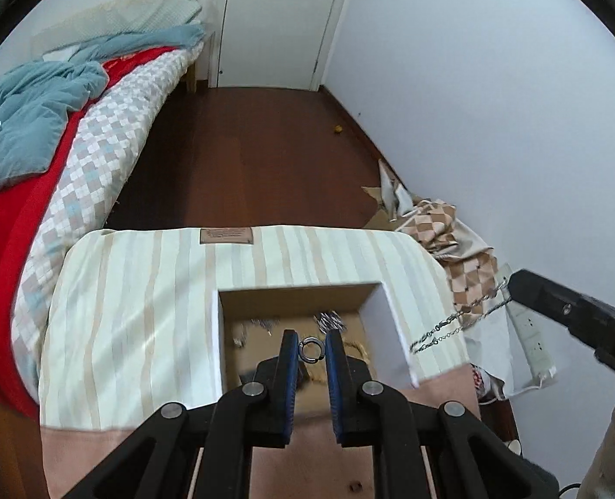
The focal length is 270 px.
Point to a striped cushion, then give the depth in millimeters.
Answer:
(134, 320), 255 millimeters

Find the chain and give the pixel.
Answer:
(446, 323)

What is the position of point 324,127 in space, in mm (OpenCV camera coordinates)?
(108, -797, 1608)

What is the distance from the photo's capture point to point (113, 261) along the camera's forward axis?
295 millimetres

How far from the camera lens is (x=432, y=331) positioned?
1.095ft

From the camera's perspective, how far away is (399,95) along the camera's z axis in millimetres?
1149

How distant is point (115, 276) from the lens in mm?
283

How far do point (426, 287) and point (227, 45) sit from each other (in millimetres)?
2147

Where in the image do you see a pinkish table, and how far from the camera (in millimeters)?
(308, 472), 202 millimeters

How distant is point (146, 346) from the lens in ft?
0.794

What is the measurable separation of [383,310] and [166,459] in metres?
0.261

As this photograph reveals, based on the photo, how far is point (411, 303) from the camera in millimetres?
359

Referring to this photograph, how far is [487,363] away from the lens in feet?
1.912

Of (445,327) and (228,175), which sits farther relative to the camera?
(228,175)

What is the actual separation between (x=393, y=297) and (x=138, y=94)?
2.889ft

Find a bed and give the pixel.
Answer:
(47, 190)

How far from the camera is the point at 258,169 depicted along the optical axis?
119.3cm

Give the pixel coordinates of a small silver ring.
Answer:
(311, 349)

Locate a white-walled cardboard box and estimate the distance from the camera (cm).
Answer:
[388,320], 26.7 cm

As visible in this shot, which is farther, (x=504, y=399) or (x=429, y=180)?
(x=429, y=180)

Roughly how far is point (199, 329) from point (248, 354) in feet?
0.203

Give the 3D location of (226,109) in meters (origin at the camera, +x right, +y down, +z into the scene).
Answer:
(-0.540, -0.949, 1.551)

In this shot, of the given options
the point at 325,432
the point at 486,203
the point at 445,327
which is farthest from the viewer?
the point at 486,203
